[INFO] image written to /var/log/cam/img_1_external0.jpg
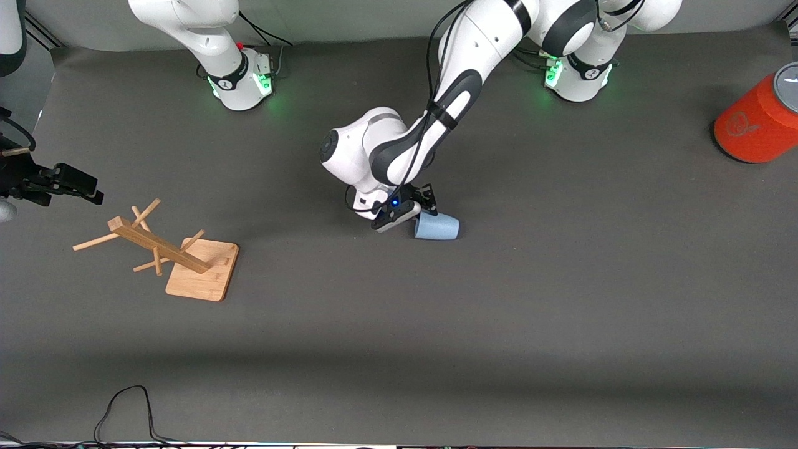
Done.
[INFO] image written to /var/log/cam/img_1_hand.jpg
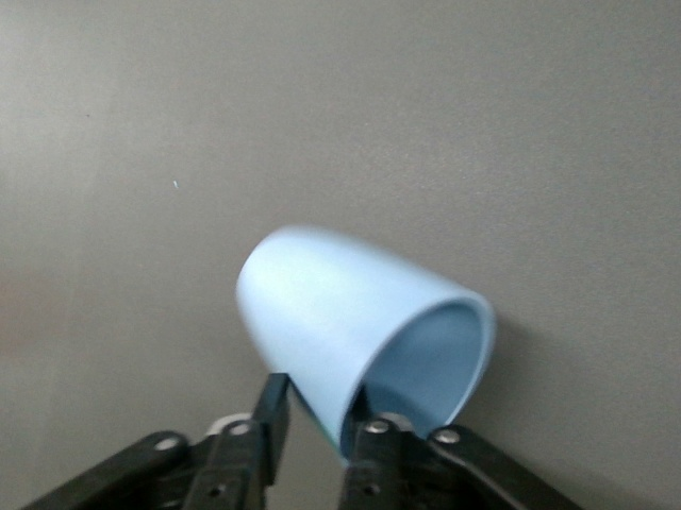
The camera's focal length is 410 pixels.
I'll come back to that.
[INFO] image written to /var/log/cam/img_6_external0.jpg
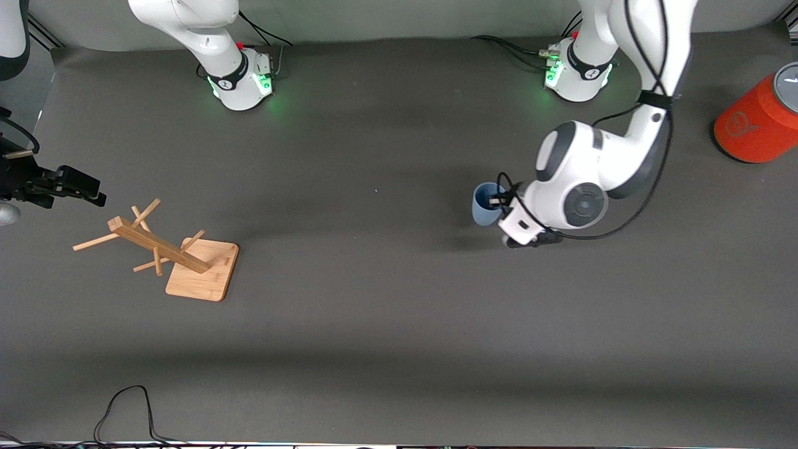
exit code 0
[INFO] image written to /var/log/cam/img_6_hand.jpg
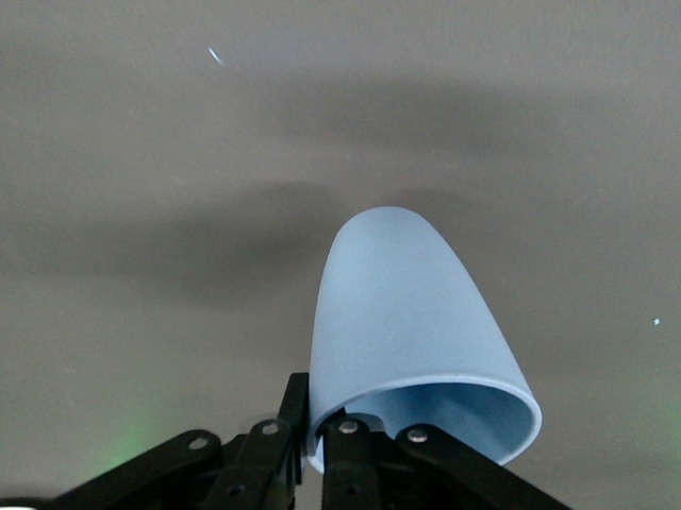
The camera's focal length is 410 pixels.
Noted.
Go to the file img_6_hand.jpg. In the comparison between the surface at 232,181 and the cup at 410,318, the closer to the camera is the cup at 410,318.
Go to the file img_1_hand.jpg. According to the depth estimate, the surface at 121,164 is 38 cm from the camera.
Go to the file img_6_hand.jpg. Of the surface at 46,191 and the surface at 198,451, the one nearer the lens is the surface at 198,451.
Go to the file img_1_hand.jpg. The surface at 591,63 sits 18 cm from the camera.
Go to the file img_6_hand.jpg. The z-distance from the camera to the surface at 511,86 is 23 cm.
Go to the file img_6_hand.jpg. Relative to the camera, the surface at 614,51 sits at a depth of 23 cm.
